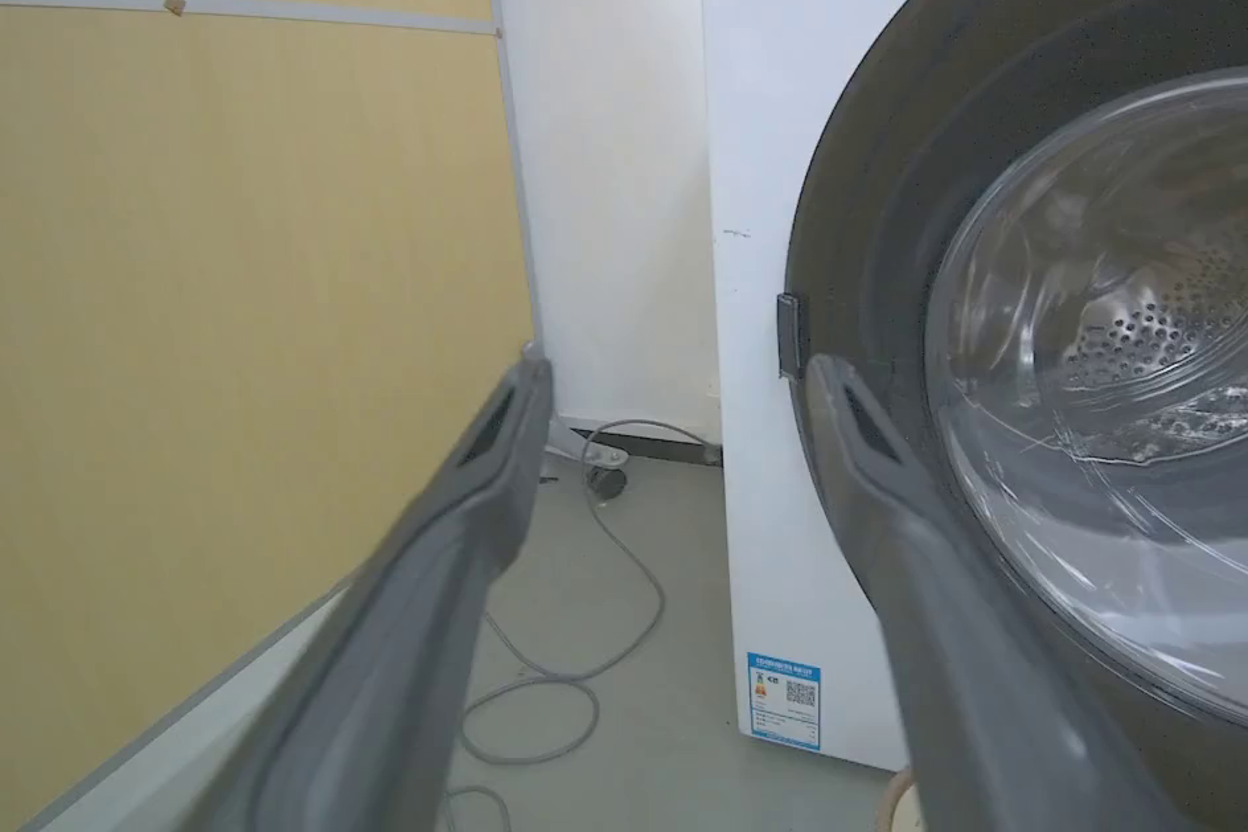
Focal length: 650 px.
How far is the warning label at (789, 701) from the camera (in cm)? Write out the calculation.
True span ~ 6.9 cm
Endpoints: (750, 701), (820, 701)
Apparent span = 820 - 750 = 70 px
Distance = focal length * true span / apparent span = 650 * 6.9 / 70 = 64.1 cm
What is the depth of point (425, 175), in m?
0.914
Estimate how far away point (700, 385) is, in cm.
114.6
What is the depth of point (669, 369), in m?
1.159
